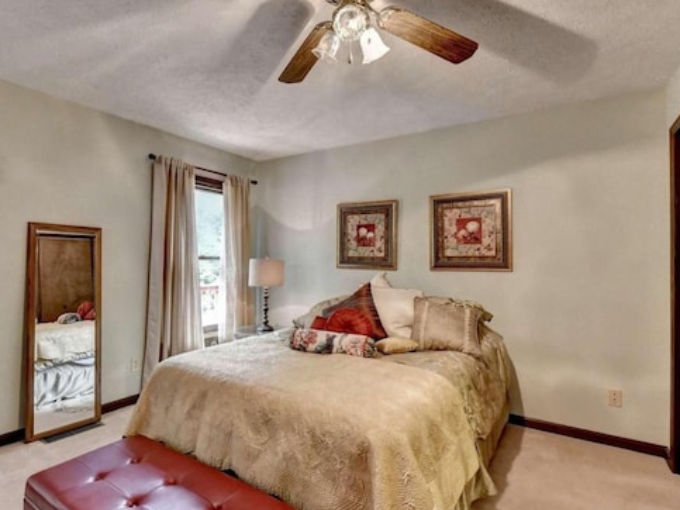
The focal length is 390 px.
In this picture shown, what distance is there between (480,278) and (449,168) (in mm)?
965

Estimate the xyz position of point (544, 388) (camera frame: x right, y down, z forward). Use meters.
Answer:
(1.53, 1.00, 2.97)

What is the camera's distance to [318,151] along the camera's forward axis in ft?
13.4

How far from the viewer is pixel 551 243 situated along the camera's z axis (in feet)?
9.71

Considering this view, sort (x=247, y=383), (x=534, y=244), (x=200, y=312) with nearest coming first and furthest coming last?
(x=247, y=383) < (x=534, y=244) < (x=200, y=312)

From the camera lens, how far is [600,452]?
2.65 m

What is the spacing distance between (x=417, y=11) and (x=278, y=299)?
3168mm

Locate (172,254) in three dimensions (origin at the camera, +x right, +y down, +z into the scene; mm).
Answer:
(-1521, -6, 3454)

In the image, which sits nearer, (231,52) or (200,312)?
(231,52)

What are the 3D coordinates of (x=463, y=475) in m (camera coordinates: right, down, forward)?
(0.56, 1.01, 1.79)

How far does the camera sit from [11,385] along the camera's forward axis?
2.54m

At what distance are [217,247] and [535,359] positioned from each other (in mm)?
3113

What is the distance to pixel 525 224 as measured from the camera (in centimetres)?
305

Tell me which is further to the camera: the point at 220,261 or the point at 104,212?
the point at 220,261

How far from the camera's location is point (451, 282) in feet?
10.9

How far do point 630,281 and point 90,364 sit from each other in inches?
156

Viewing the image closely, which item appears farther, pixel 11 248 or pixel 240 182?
pixel 240 182

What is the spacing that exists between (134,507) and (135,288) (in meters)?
2.31

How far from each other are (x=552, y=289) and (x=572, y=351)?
1.51ft

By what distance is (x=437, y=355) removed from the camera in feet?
7.94

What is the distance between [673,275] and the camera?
2492 mm

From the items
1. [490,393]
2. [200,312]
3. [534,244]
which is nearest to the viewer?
[490,393]

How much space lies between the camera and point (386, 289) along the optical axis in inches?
127
